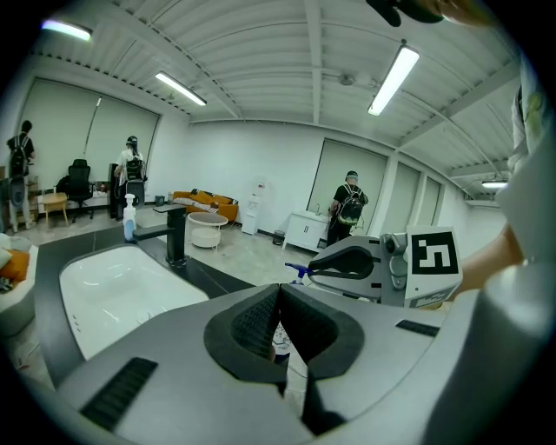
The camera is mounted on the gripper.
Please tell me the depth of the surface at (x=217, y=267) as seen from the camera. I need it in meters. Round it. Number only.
1.60
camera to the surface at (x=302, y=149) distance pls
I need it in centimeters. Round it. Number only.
291
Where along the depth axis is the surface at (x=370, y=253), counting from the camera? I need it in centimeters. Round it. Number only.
17
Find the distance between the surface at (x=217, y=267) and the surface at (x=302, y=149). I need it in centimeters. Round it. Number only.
304
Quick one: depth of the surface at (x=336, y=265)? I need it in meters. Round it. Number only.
0.20
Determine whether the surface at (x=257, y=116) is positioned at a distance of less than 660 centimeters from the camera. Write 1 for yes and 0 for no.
1
